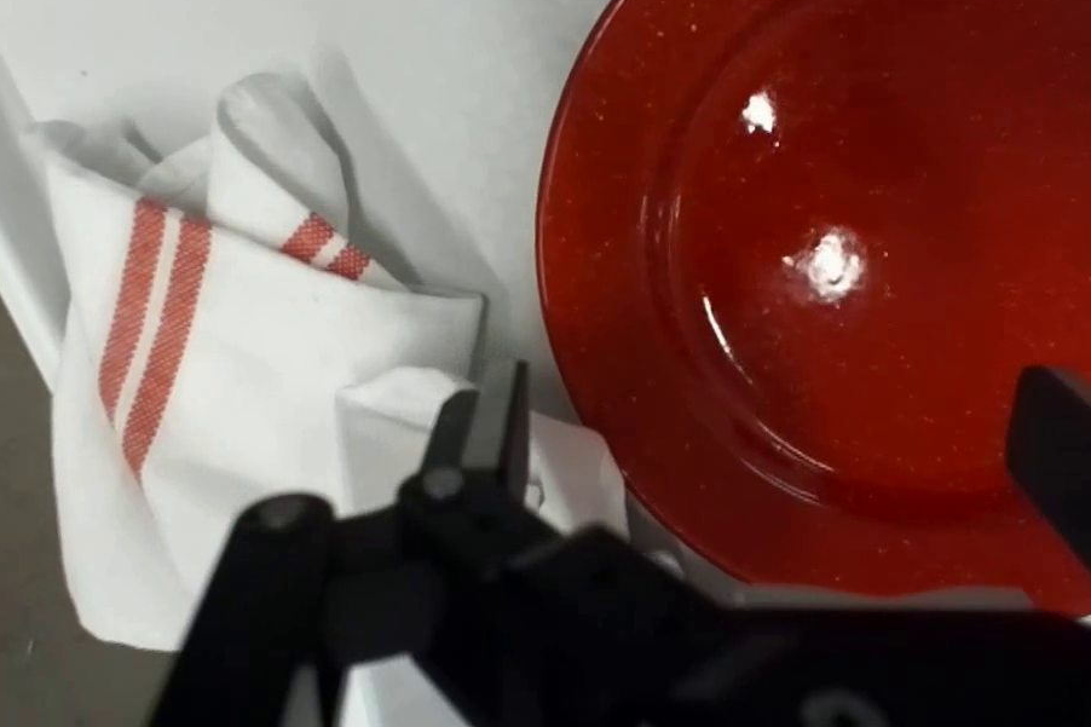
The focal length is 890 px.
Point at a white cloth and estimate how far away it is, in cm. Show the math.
Pixel: (261, 365)
Edge pixels: (59, 373), (475, 342)
Size in the image = √((475 - 59)² + (373 - 342)²) = 417 px
Physical size ≈ 14.4 cm
Distance from the camera = focal length · physical size / size in the image = 890 · 14.4 / 417 = 30.7 cm
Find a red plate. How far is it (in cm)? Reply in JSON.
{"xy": [960, 142], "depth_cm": 27.9}
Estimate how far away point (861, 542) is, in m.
0.302
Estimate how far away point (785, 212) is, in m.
0.291
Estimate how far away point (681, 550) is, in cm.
32.1
